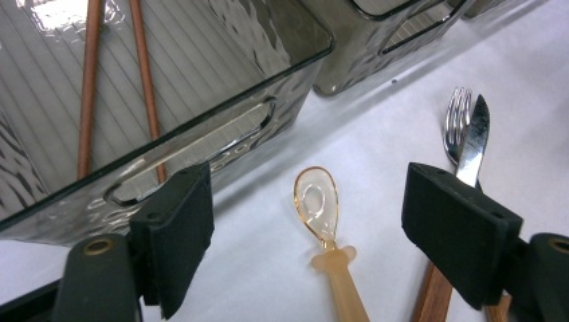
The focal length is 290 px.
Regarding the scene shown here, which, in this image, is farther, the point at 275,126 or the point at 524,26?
the point at 524,26

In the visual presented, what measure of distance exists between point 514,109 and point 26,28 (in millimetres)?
375

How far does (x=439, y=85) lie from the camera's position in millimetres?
242

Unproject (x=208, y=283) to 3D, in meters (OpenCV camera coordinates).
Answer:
(-0.041, 0.067, 0.159)

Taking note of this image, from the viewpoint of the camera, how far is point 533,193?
0.22 meters

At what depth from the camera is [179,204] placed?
7.3 cm

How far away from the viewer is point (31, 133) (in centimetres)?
16.7

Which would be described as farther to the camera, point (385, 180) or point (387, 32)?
point (385, 180)

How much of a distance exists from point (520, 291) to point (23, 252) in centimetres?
20.2

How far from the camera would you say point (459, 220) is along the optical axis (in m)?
0.07

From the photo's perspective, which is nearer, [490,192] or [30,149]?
[30,149]

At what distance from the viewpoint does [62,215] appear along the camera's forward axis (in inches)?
4.04

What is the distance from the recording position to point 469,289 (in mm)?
73

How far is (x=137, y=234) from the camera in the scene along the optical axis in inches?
2.57

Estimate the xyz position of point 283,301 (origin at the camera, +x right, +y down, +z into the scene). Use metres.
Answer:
(0.000, 0.078, 0.162)

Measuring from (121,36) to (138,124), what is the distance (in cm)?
7.0

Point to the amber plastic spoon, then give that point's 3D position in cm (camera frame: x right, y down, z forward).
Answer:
(322, 222), at (2.4, 3.8, 18.3)

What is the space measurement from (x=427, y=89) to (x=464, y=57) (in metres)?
0.06
